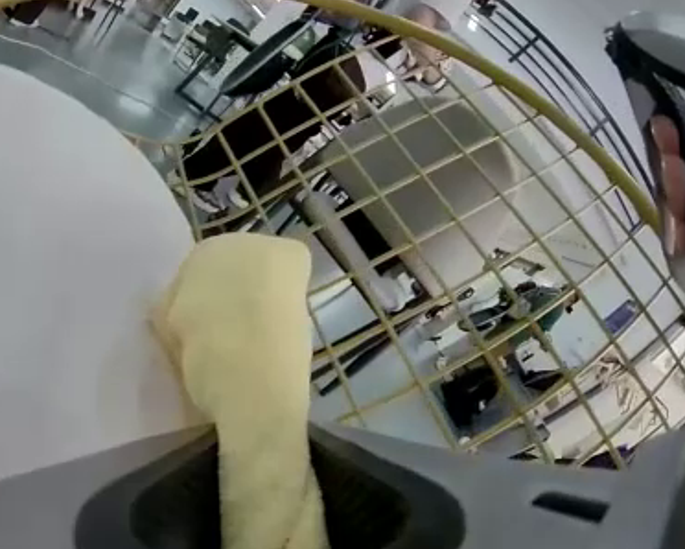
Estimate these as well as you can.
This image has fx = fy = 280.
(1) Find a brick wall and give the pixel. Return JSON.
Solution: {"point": null}
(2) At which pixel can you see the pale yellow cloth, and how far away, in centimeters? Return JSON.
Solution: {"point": [251, 413], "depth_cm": 8.3}
